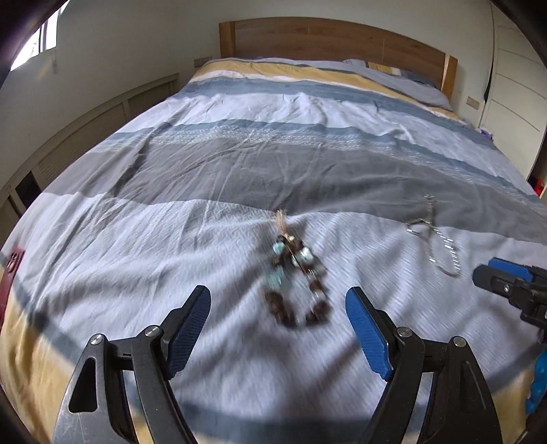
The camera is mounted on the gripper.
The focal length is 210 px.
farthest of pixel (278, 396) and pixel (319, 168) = pixel (319, 168)
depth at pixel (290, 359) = 11.4 cm
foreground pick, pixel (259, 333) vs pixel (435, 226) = pixel (259, 333)
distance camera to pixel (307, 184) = 23.2 cm
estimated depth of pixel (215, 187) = 22.5 cm
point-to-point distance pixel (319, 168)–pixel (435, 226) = 16.0 cm
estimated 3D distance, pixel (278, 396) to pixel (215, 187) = 20.7 cm
